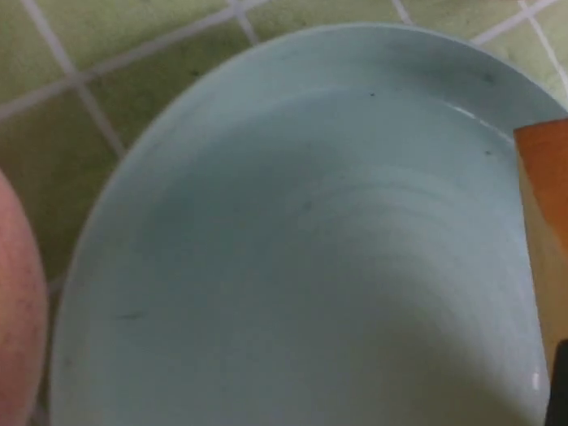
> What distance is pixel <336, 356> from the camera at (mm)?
193 mm
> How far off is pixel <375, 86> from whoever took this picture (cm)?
20.0 cm
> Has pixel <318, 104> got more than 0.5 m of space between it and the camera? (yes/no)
no
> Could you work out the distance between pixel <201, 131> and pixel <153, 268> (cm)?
3.5 cm
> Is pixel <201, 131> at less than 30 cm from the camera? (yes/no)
yes
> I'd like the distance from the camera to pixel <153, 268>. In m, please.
0.175 m
